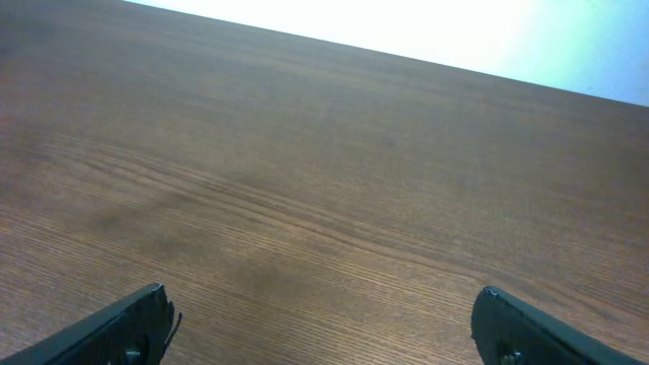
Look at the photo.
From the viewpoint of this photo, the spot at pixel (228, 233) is 27.4 centimeters away.
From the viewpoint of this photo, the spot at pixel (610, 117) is 48.3 centimeters away.
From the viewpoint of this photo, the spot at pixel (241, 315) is 22.6 centimeters away.
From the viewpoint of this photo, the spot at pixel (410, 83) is 49.8 centimeters away.
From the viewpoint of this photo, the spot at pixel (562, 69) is 51.8 centimeters away.
